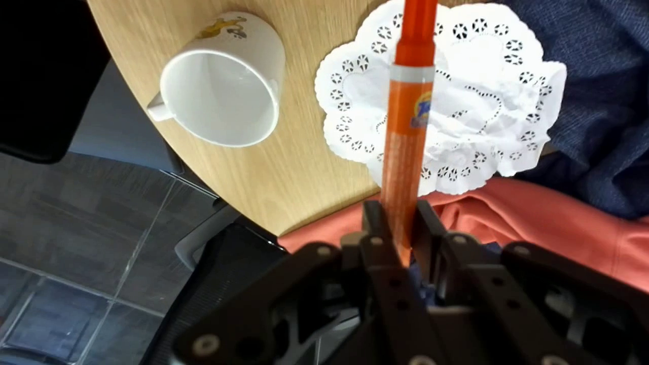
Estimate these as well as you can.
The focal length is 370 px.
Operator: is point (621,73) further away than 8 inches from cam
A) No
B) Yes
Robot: B)
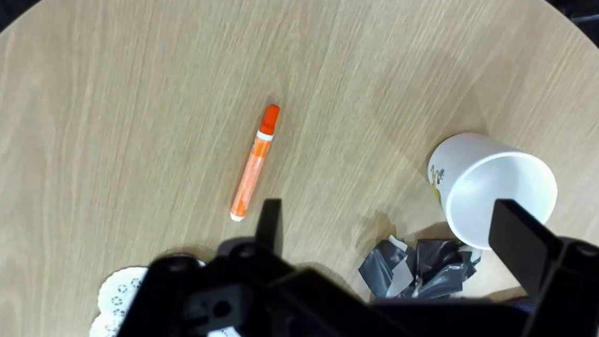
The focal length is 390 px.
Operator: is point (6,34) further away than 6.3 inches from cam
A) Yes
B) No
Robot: A)
